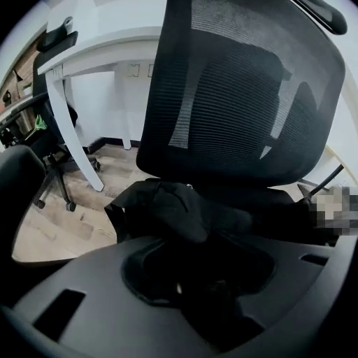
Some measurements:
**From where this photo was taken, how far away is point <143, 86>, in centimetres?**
58.6

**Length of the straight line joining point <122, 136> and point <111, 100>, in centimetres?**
31.8

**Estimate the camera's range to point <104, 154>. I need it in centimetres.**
90.3

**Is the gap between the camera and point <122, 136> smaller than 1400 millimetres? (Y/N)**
Y

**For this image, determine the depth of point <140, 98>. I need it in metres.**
0.654

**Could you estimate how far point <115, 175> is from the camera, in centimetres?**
77.2

